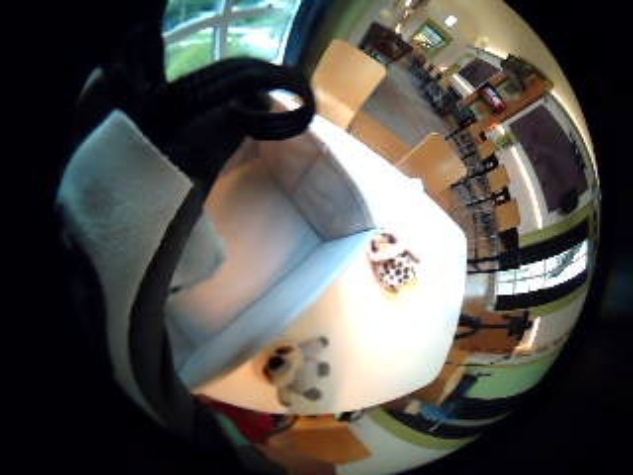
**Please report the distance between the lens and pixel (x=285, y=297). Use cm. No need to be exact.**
16 centimeters

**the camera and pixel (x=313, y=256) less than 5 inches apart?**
no

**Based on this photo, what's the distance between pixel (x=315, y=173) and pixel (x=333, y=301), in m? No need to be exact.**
0.24 meters

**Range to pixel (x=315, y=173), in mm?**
201 millimeters

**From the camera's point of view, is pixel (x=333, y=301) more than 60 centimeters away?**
no

